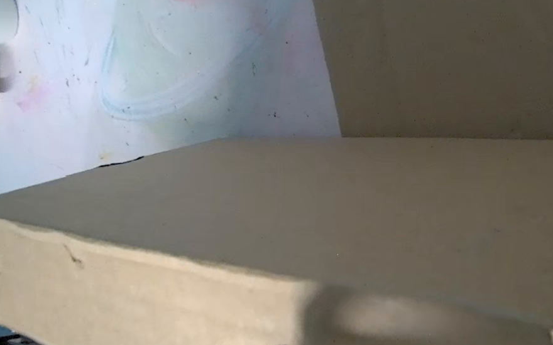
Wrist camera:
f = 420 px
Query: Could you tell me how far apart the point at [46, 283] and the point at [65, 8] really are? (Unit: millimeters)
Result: roughly 368 mm
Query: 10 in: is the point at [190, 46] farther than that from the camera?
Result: yes
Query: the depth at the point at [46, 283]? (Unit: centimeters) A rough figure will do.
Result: roughly 19 cm
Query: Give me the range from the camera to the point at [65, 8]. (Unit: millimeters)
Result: roughly 486 mm
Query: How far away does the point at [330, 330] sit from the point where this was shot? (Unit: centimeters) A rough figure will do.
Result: roughly 10 cm
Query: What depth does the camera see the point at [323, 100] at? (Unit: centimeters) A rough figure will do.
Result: roughly 30 cm
